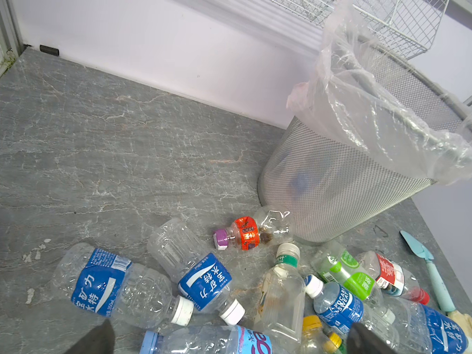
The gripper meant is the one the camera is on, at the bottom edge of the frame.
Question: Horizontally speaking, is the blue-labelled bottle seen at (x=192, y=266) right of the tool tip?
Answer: no

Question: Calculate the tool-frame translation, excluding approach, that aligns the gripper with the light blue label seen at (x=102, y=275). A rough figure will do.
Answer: left 14cm, down 10cm

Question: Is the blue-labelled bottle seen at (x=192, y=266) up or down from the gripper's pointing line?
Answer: down

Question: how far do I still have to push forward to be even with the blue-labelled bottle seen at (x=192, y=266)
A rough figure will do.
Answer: about 20cm

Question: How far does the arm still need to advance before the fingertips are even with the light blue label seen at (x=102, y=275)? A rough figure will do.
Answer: about 15cm

